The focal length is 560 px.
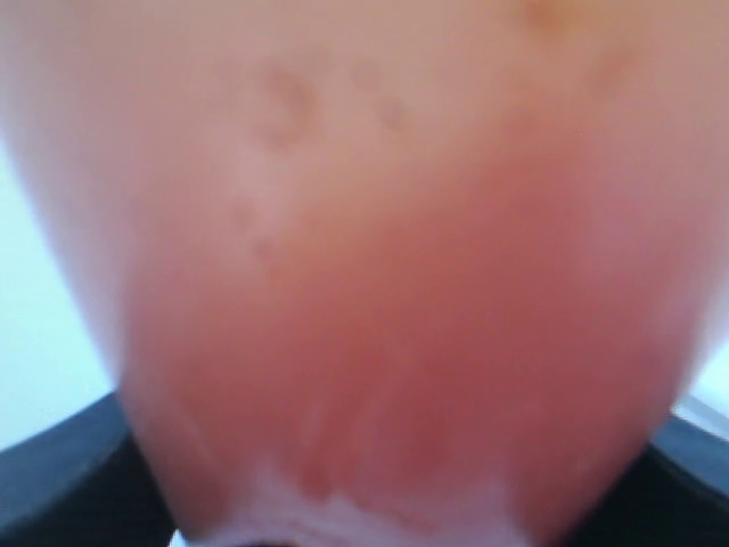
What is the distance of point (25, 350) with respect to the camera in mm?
314

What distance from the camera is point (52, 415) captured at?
333 mm

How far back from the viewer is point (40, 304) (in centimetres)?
30.7

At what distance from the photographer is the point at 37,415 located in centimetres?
32.9
